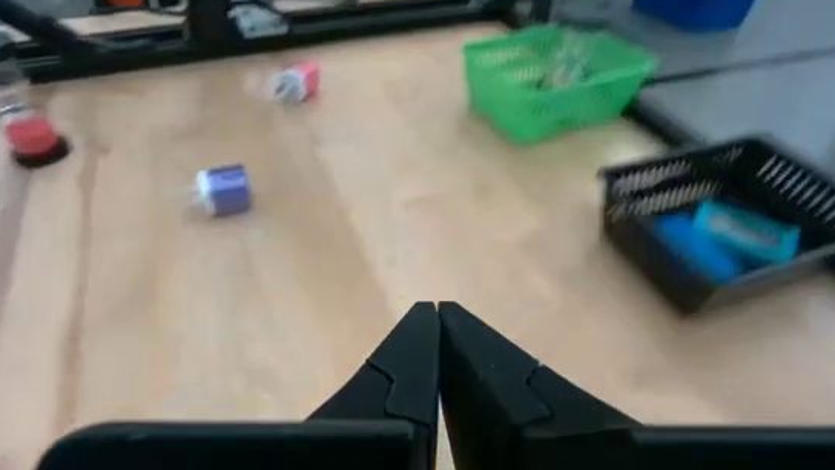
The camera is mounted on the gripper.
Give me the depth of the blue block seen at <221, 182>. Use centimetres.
36.6 cm.

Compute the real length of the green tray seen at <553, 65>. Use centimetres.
17.0 cm.

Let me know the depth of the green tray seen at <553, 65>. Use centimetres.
49.3 cm.

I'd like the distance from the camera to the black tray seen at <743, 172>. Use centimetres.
38.5 cm.

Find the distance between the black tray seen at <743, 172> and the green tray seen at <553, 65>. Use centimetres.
19.8 cm.

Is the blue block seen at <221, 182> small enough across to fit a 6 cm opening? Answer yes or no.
Yes.

